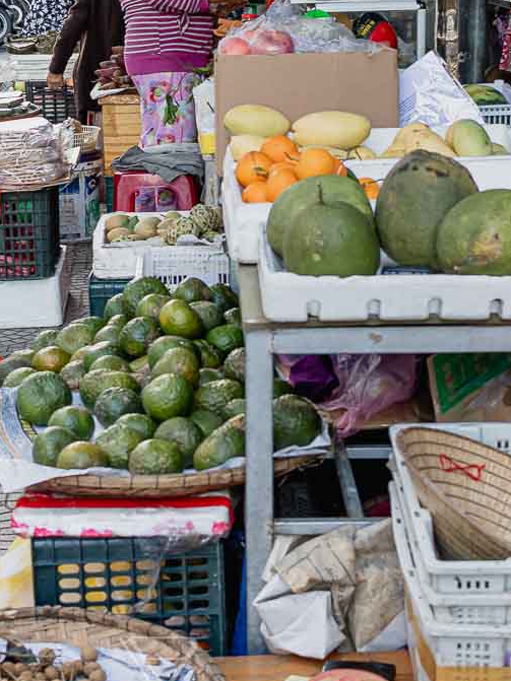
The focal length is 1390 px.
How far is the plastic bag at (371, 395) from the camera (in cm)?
356.1
